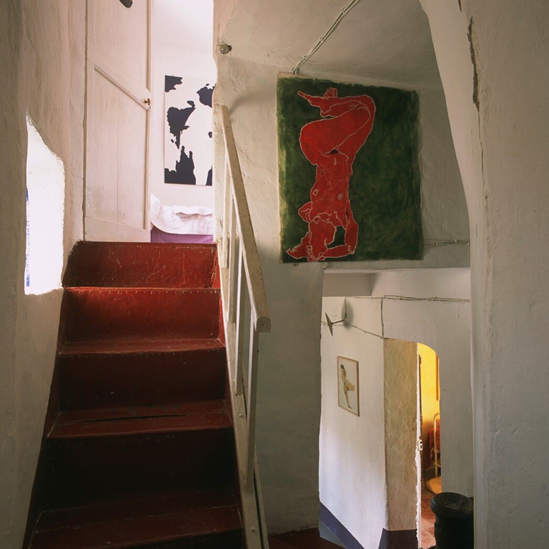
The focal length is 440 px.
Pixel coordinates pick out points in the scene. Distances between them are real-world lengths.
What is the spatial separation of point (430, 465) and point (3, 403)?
6.01 meters

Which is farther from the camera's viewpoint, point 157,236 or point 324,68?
point 157,236

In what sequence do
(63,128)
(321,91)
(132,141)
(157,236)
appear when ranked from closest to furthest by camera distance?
(63,128), (321,91), (132,141), (157,236)

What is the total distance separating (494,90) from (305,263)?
1429 mm

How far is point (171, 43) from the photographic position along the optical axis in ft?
16.9

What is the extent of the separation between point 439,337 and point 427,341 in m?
0.15

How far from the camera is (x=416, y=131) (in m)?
2.62

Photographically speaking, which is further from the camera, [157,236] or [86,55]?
[157,236]

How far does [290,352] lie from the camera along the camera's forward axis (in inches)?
95.1

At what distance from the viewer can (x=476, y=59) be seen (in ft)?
3.91

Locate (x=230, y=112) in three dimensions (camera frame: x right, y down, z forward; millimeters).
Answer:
(-240, -875, 2389)

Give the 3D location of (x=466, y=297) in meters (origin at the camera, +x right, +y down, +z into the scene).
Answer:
(1.27, 0.15, 2.92)

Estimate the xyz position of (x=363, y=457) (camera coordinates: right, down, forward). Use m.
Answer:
(0.88, 1.80, 4.37)

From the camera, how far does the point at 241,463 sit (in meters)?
1.51

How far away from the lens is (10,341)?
3.74ft

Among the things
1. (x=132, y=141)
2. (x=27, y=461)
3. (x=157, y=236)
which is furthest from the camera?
(x=157, y=236)

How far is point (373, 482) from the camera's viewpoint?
4.16 meters

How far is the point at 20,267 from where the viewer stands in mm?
1232

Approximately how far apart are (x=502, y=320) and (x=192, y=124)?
15.4 feet

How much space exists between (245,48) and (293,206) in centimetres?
85

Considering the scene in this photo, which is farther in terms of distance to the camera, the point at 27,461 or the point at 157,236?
the point at 157,236

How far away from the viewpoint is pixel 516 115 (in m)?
1.09
